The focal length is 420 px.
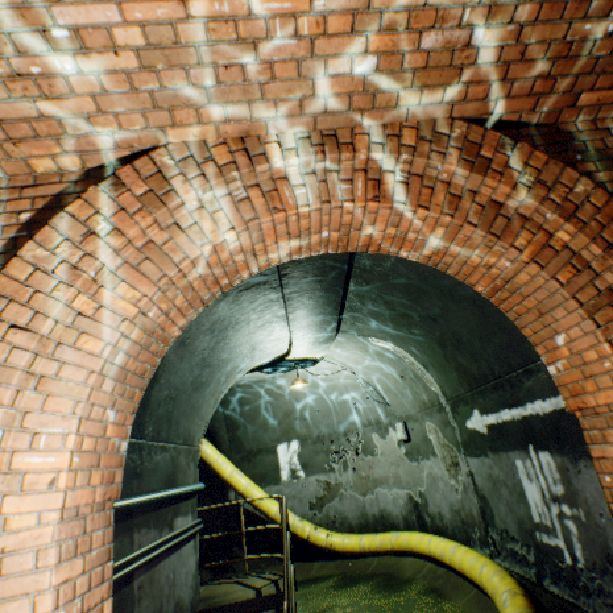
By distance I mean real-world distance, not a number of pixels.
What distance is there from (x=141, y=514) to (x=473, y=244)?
14.8 ft

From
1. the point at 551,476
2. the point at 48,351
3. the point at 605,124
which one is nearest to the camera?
the point at 48,351

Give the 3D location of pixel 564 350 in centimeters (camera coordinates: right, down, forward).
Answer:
(181, 30, 279)

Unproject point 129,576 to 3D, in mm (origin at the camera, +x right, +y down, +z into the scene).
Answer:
(-1726, 2680, 4464)

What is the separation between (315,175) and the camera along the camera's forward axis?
282cm

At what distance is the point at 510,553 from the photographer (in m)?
5.96

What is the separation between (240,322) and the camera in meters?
6.00

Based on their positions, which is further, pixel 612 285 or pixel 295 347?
pixel 295 347

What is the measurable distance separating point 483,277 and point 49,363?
2.85 m

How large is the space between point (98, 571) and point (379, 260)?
12.4ft

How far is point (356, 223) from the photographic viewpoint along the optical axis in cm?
300

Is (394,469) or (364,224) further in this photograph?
(394,469)

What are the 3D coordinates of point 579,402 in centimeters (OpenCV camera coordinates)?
(192, 67, 280)

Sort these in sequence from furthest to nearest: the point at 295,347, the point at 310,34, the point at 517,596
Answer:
the point at 295,347 → the point at 517,596 → the point at 310,34

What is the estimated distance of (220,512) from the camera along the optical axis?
14.5 m

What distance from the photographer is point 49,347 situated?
96.3 inches

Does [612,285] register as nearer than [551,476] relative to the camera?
Yes

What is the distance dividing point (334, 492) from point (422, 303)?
7235 millimetres

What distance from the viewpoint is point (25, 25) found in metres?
2.13

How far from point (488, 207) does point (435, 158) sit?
1.59 feet

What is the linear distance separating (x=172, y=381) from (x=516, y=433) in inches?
171

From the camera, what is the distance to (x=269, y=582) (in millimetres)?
7083

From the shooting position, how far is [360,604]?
8.15m
